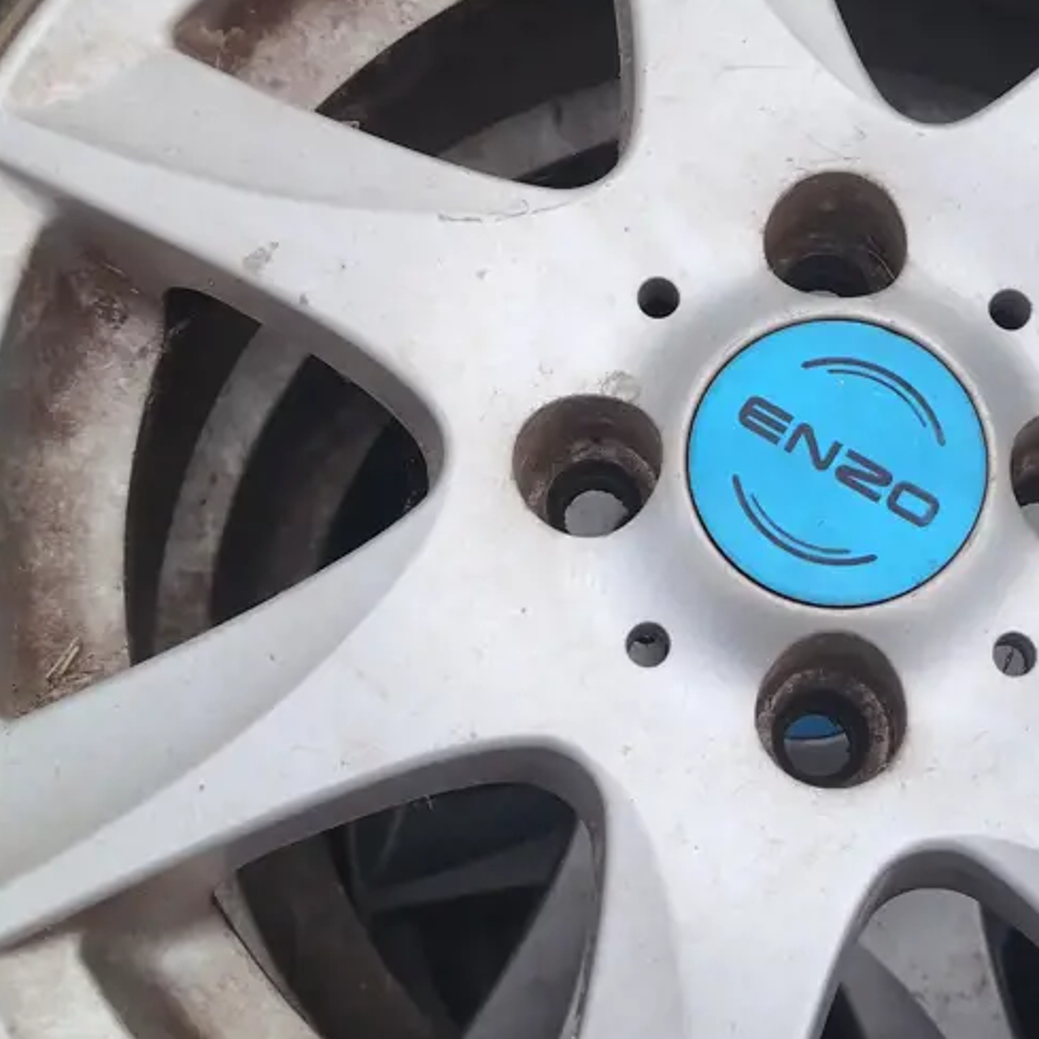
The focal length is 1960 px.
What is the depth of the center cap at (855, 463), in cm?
39.7
